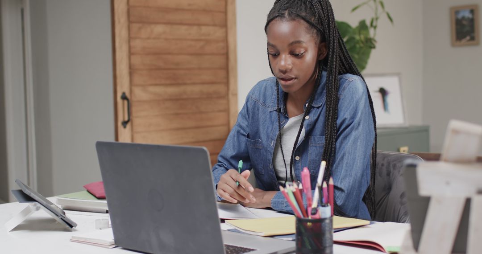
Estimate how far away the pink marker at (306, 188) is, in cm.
93.7
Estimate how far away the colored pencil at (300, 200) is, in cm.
94.5
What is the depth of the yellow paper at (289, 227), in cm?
120.0
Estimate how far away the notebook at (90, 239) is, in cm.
116.7
